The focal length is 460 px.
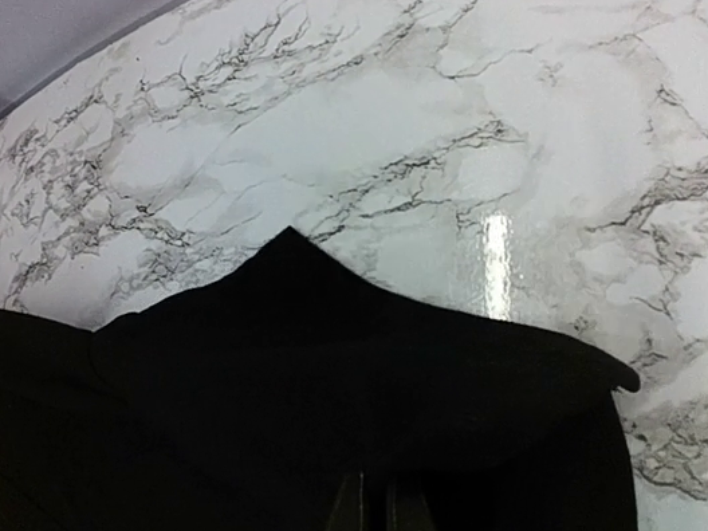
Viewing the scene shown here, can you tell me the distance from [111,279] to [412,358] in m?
0.25

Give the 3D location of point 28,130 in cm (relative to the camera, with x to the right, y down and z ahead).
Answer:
(-40.0, -16.3, 45.4)

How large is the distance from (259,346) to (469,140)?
152 mm

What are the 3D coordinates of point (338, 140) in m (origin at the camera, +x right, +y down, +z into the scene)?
(-0.009, -0.069, 0.251)

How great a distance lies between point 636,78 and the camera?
0.18 meters

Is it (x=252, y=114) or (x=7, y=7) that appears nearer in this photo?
(x=252, y=114)

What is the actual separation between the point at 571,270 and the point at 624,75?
101 mm

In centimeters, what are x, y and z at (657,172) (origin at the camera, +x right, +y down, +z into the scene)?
(13.7, -4.2, 17.6)

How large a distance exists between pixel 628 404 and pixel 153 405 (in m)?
0.27

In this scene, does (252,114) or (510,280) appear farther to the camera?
(252,114)

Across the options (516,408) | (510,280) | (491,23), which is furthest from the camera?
(491,23)

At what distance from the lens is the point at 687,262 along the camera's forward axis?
16.5 cm

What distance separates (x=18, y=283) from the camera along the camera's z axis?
40.5 cm

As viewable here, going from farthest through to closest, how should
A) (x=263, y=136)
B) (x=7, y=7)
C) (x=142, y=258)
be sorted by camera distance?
1. (x=7, y=7)
2. (x=142, y=258)
3. (x=263, y=136)

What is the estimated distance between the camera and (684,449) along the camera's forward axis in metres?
0.15

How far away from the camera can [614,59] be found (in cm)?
19.0

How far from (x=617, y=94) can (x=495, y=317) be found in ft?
0.41

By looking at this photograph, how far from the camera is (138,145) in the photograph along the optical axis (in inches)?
13.13

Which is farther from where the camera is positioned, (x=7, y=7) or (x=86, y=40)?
(x=86, y=40)

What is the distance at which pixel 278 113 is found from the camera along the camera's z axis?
273 mm

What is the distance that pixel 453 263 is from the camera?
8.38 inches

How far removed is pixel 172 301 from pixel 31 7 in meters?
0.37

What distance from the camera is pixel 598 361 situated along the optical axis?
17.4 cm
